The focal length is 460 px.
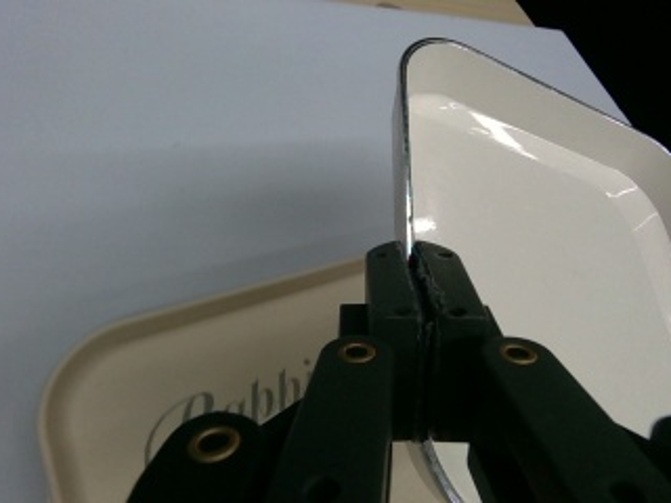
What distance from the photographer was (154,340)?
0.20 m

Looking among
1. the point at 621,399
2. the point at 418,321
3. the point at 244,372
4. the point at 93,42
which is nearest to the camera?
the point at 418,321

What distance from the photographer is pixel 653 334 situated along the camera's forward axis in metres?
0.16

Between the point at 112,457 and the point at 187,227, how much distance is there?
0.11 meters

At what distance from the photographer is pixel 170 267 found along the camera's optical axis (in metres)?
0.23

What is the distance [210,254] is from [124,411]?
0.08m

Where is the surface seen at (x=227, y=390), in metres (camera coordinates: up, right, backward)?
(-0.062, -0.048, -0.206)

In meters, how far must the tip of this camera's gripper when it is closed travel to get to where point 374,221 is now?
0.18

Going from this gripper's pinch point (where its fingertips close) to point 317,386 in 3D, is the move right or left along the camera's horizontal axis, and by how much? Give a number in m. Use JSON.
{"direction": "left", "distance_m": 0.021}

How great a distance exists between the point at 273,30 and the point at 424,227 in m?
0.25

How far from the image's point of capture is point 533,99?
17.7 centimetres

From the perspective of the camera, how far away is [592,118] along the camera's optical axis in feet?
0.60

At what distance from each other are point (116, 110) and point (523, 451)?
26.8 centimetres

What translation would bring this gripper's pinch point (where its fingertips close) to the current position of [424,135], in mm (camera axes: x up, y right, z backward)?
(51, 16, -57)

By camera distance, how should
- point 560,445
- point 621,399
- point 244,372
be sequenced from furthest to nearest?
point 244,372 → point 621,399 → point 560,445

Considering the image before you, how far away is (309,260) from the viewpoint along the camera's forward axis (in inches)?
10.18

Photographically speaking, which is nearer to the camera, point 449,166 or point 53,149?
point 449,166

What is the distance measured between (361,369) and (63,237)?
198mm

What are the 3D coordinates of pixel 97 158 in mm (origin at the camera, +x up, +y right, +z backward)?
(48, -121, -241)

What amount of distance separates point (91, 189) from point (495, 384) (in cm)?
22.6

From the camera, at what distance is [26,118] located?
0.24 m

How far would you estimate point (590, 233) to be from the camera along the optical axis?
175mm

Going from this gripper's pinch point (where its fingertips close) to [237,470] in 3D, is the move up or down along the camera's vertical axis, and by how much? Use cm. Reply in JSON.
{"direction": "down", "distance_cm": 1.7}

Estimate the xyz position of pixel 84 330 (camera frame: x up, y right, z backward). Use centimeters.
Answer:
(-3.4, -10.6, -20.1)

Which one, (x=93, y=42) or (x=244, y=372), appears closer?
(x=244, y=372)

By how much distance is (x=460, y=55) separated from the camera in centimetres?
16.4

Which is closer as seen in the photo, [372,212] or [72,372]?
[72,372]
